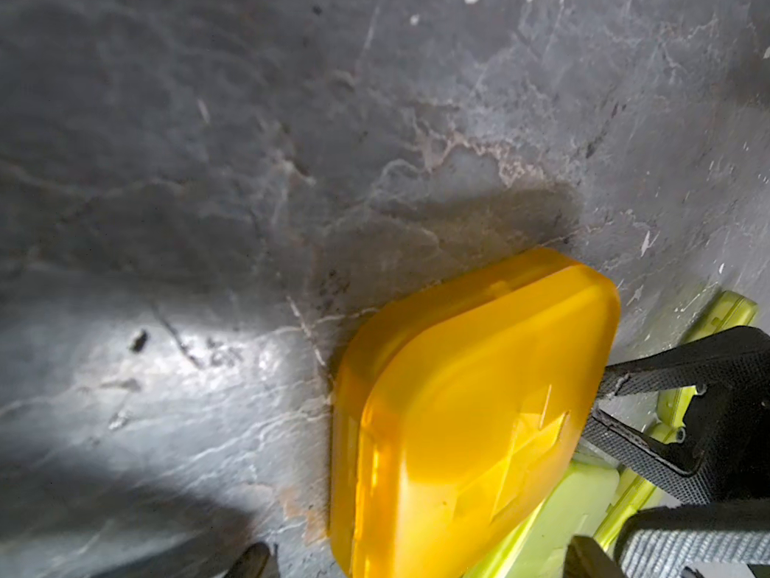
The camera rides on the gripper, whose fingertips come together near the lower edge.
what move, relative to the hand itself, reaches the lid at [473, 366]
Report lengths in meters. right: 0.01 m; up: 0.04 m; forward: 0.01 m
